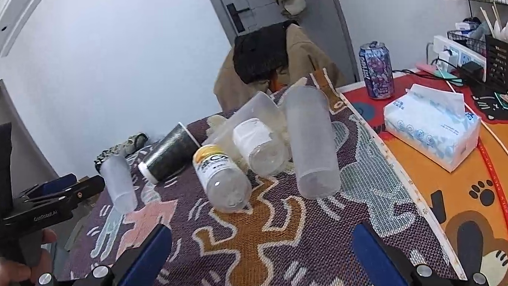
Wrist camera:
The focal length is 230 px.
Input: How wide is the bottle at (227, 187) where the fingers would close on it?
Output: around 5.8 cm
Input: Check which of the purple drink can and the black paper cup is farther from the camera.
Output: the black paper cup
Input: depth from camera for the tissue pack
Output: around 24.6 cm
